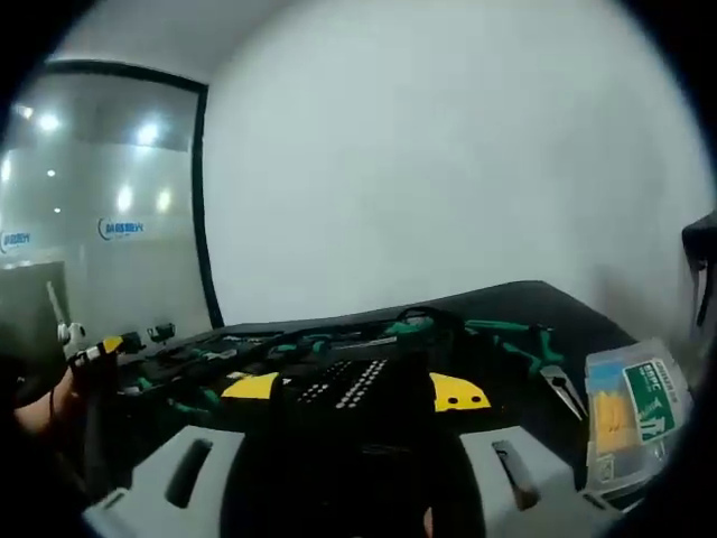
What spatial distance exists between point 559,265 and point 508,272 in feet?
0.482

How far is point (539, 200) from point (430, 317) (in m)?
0.432

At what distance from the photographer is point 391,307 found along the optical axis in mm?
602

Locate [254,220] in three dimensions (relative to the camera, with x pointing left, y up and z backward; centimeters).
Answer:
(38.8, 18.1, -83.6)

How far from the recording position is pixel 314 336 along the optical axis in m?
0.367

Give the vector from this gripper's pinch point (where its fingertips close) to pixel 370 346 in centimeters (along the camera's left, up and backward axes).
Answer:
(-0.4, -3.5, -13.0)

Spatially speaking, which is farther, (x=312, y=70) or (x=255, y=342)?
(x=312, y=70)

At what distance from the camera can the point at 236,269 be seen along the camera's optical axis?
3.004 feet

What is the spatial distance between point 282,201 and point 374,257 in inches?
15.00

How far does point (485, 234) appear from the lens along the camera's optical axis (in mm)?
503

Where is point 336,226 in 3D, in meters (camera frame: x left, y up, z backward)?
(0.057, 0.117, -0.679)

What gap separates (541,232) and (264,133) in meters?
0.979

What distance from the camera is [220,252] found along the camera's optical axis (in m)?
0.970

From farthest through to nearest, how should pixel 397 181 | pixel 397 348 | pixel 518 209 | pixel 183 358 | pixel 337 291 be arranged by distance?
pixel 337 291
pixel 397 181
pixel 518 209
pixel 183 358
pixel 397 348

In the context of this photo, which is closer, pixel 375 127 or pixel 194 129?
pixel 375 127

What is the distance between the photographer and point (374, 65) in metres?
0.555

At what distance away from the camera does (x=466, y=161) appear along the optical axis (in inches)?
19.60

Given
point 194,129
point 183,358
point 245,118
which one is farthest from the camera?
point 194,129

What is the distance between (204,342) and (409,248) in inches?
21.88

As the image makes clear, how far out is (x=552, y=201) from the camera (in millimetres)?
408

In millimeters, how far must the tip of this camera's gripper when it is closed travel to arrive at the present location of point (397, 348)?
116

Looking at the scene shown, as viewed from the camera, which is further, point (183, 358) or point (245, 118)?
point (245, 118)

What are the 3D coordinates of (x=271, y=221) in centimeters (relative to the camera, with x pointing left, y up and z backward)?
(30.1, 16.4, -79.5)

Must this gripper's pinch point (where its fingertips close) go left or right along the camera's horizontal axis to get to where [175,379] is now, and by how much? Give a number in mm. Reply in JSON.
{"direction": "left", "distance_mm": 256}

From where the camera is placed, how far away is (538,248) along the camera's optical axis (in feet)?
1.454

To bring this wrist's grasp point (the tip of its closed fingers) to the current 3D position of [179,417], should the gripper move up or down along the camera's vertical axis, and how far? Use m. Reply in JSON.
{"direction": "down", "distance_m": 0.070}

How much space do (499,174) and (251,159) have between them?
87.3cm
